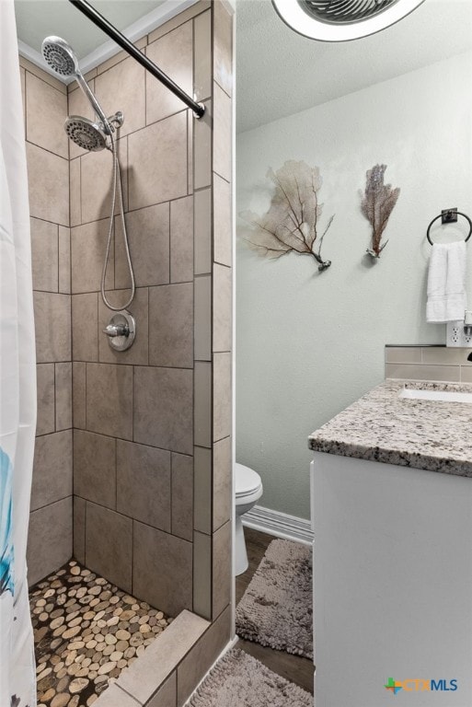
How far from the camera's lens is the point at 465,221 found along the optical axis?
1635 millimetres

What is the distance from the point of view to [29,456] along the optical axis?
0.65m

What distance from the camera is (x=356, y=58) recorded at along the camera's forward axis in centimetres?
165

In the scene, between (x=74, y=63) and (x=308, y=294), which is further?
(x=308, y=294)

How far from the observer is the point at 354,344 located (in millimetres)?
1915

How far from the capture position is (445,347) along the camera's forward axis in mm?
1685

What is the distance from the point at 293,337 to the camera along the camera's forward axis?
6.88 ft

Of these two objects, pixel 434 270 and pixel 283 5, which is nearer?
pixel 283 5

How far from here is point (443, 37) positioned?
154cm

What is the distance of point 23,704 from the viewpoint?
0.61 m

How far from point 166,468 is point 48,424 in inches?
25.0

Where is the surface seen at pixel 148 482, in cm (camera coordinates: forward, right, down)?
(139, -35, 52)

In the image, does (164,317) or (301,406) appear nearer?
(164,317)

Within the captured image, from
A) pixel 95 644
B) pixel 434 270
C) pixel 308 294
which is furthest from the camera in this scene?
pixel 308 294

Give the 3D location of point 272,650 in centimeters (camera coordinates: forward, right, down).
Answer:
(132, 14, 112)

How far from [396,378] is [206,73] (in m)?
1.55

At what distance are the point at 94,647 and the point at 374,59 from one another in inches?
108

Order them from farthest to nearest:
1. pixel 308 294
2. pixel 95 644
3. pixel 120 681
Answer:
pixel 308 294
pixel 95 644
pixel 120 681

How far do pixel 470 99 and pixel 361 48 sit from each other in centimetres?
56

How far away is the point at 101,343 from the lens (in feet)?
5.05

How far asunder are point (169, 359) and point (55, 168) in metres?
1.08

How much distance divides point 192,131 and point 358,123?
44.3 inches

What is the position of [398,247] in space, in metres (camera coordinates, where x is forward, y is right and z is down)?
(1.78, 0.83, -0.54)
